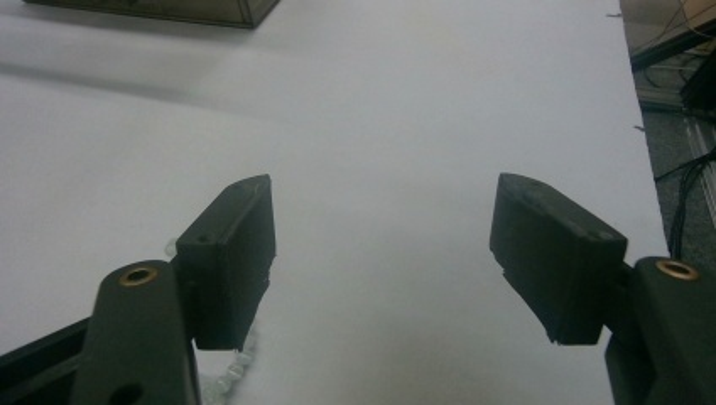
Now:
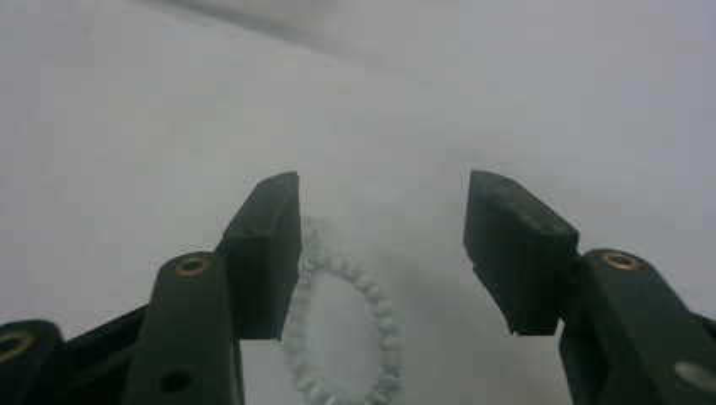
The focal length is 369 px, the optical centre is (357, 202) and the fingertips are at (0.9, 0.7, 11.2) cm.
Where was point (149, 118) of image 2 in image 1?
[45, 181]
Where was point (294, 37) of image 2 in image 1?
[180, 99]
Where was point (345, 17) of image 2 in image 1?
[224, 78]
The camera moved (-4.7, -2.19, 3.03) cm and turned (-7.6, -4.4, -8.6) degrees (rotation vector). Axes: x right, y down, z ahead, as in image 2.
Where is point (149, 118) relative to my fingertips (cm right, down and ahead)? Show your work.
Same point in image 1: (45, 181)
Lens distortion: small
With the camera's turn undone = (45, 181) rotated by (7.6, 4.4, 8.6) degrees = (94, 91)
Parallax in x = 94 - 149 = -55 px
Pixels from centre = 94 - 357 = -263 px
Depth = (focal length * move right - pixels from centre * move ahead) / parallax = (369 * (-4.7) - (-263) * 3.03) / (-55) = (-1734.3 - (-796.89)) / (-55) = -937.41 / (-55) = 17.0 cm
Right of the camera = (x - centre x) * depth / focal length = (149 - 357) * 17.0 / 369 = -9.6 cm
Down from the camera = (y - centre y) * depth / focal length = (118 - 202) * 17.0 / 369 = -3.9 cm
Offset = (right, down, depth) - fingertips = (-9.6, -3.9, 17.0) - (0.9, 0.7, 11.2) = (-10.5, -4.6, 5.8) cm
Would closing now pinch that exact spot? no
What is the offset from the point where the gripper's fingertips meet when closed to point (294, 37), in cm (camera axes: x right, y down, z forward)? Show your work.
Same point in image 1: (180, 99)
Lens distortion: small
With the camera's turn undone = (180, 99) rotated by (7.6, 4.4, 8.6) degrees = (227, 24)
Parallax in x = 227 - 294 = -67 px
Pixels from centre = 227 - 357 = -130 px
Depth = (focal length * move right - pixels from centre * move ahead) / parallax = (369 * (-4.7) - (-130) * 3.03) / (-67) = (-1734.3 - (-393.9)) / (-67) = -1340.4 / (-67) = 20.0 cm
Right of the camera = (x - centre x) * depth / focal length = (294 - 357) * 20.0 / 369 = -3.4 cm
Down from the camera = (y - centre y) * depth / focal length = (37 - 202) * 20.0 / 369 = -8.9 cm
Offset = (right, down, depth) - fingertips = (-3.4, -8.9, 20.0) - (0.9, 0.7, 11.2) = (-4.3, -9.6, 8.8) cm
Would closing now pinch that exact spot? no
